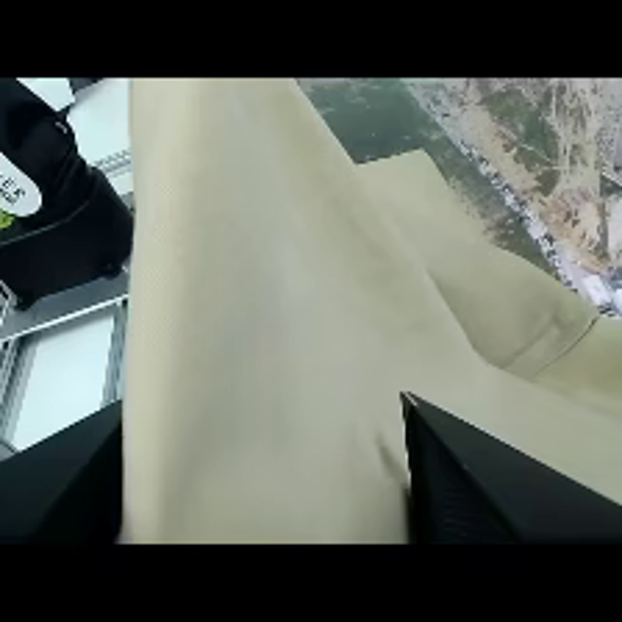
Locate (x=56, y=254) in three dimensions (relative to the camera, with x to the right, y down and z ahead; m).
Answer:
(-0.213, -0.091, 0.639)

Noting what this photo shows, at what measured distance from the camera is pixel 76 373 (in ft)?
1.938

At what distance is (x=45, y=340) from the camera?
0.648 metres

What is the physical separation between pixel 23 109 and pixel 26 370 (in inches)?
9.53

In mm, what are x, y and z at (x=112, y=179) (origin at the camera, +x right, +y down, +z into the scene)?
(-207, -218, 838)

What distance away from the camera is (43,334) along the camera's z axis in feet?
2.152

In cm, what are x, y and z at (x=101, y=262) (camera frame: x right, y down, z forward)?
(-17.3, -8.5, 65.6)

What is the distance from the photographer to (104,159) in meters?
0.891

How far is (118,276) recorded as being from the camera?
25.91 inches

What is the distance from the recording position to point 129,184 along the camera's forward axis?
2.657 ft

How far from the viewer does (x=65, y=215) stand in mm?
610

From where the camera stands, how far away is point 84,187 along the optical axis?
0.611 meters

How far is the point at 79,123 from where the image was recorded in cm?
102.5

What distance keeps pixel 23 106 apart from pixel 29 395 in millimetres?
256

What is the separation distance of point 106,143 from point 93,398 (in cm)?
50.9

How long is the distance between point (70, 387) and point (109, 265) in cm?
14.7

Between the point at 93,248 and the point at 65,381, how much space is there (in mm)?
143

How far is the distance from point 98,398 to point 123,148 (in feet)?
1.536
